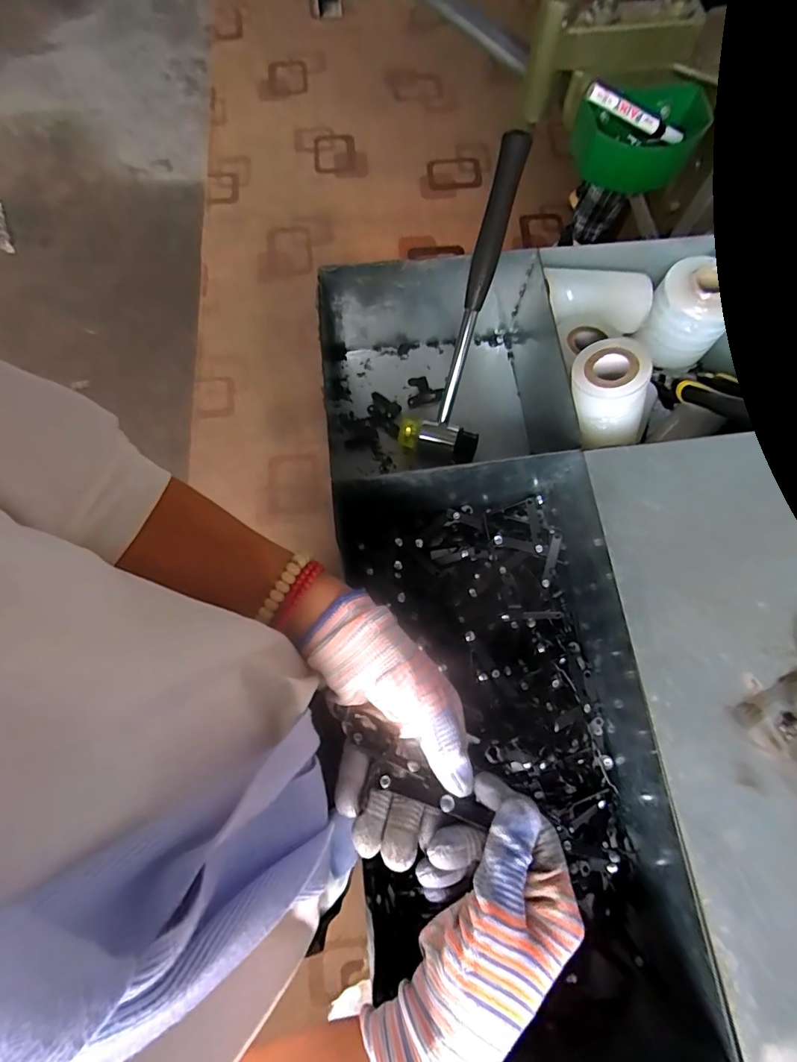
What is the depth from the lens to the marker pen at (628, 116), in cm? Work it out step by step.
Edges: (588, 88), (680, 143)
Real size across the line of sight ~ 12.5 cm
Apparent size = sqrt((680 - 588)**2 + (143 - 88)**2) = 107 px
Focal length ~ 500 px
Depth = focal length * real size / apparent size = 500 * 12.5 / 107 = 58.4 cm
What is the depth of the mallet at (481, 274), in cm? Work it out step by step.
Edges: (507, 132), (445, 466)
Real size across the line of sight ~ 31.3 cm
Apparent size = sqrt((507 - 445)**2 + (466 - 132)**2) = 340 px
Depth = focal length * real size / apparent size = 500 * 31.3 / 340 = 46.0 cm
